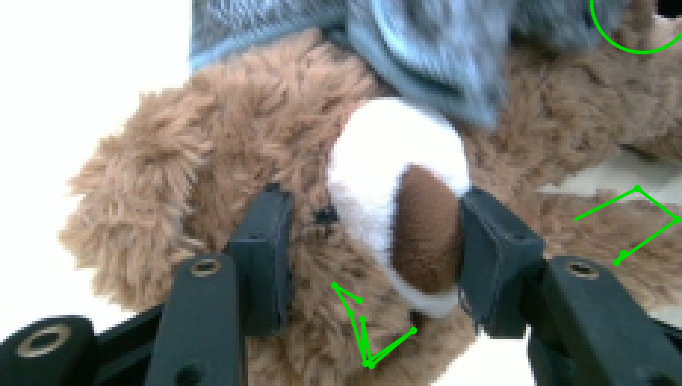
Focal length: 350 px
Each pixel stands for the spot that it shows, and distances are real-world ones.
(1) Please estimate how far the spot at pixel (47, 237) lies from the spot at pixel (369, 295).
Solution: 0.170 metres.
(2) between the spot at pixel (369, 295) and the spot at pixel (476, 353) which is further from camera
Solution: The spot at pixel (476, 353).
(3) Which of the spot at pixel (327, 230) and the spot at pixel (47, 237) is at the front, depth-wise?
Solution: The spot at pixel (327, 230).
